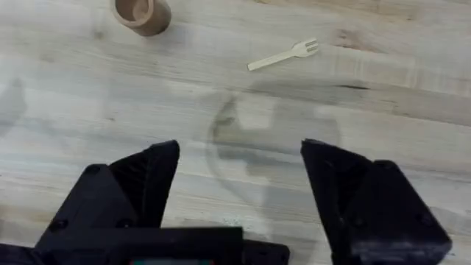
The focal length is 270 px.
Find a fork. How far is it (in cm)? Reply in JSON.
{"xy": [283, 54], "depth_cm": 41.3}
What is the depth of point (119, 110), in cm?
42.9
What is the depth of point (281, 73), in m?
0.420
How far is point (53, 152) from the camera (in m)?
0.438
